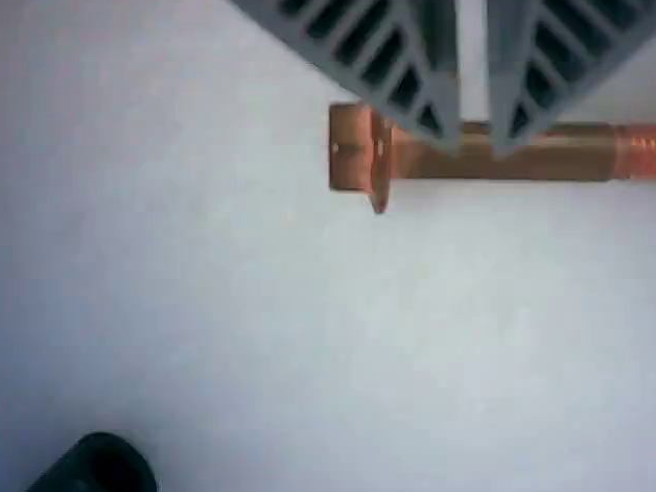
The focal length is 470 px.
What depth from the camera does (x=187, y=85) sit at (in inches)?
8.93

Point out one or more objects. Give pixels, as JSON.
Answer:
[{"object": "copper-coloured metal bolt", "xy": [565, 153]}]

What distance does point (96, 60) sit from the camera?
22.6 cm

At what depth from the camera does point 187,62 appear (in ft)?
0.745

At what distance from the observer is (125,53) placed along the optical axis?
226 mm
